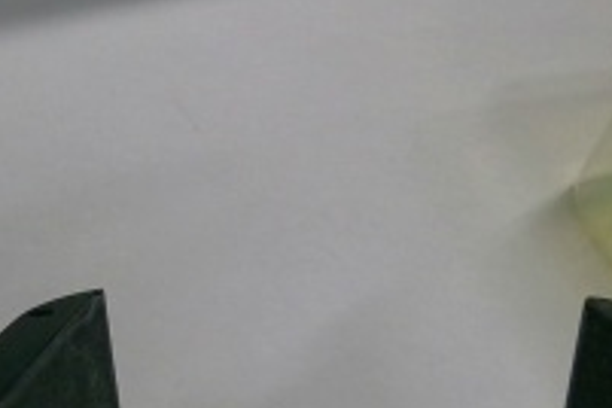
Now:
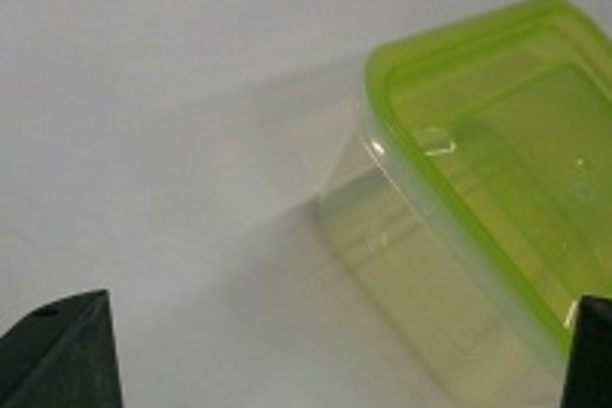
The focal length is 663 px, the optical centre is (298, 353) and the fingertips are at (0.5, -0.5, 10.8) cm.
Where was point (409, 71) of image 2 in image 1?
out of view
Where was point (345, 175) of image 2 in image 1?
[605, 159]
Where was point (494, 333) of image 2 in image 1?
out of view
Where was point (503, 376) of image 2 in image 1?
out of view
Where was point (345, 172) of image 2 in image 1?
[605, 155]
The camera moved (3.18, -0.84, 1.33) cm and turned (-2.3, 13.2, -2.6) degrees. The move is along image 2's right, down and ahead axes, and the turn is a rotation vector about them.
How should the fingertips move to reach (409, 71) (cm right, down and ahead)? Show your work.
In image 1: out of view, so can't triangulate
Depth ≈ 16.4 cm
Right of the camera = (x - centre x) × depth / focal length = (409 - 298) × 16.4 / 663 = 2.7 cm
Down from the camera = (y - centre y) × depth / focal length = (71 - 353) × 16.4 / 663 = -7.0 cm
From the fingertips = (right, down, depth) - fingertips = (2.7, -7.0, 16.4) - (0.5, -0.5, 10.8) = (2.2, -6.5, 5.6) cm
Would the fingertips close on that exact spot? no
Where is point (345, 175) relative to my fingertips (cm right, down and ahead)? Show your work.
In image 1: (605, 159)
Lens distortion: small
With the camera's turn undone = (605, 159) rotated by (2.3, -13.2, 2.6) degrees = (445, 156)
Disparity in x = 445 - 345 = 100 px
Pixels from centre = 445 - 298 = 147 px
Depth = (focal length × move right - pixels from centre × move ahead) / disparity = (663 × 3.18 - 147 × 1.33) / 100 = (2108.34 - 195.51) / 100 = 1912.83 / 100 = 19.1 cm
Right of the camera = (x - centre x) × depth / focal length = (345 - 298) × 19.1 / 663 = 1.4 cm
Down from the camera = (y - centre y) × depth / focal length = (175 - 353) × 19.1 / 663 = -5.1 cm
From the fingertips = (right, down, depth) - fingertips = (1.4, -5.1, 19.1) - (0.5, -0.5, 10.8) = (0.9, -4.6, 8.3) cm
Would the fingertips close on that exact spot? no
